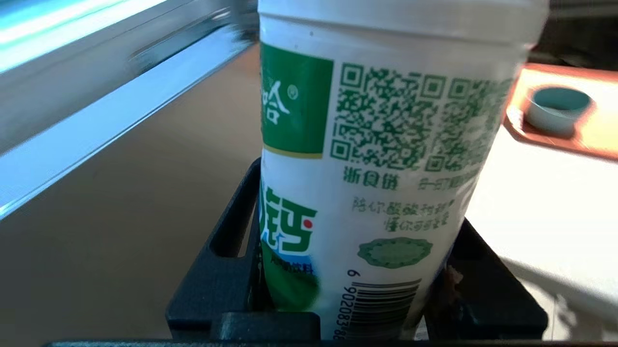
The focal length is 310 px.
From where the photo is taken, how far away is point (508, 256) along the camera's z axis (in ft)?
1.49

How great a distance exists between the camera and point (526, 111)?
0.65 m

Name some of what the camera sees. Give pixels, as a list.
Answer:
- white bottle [386, 121]
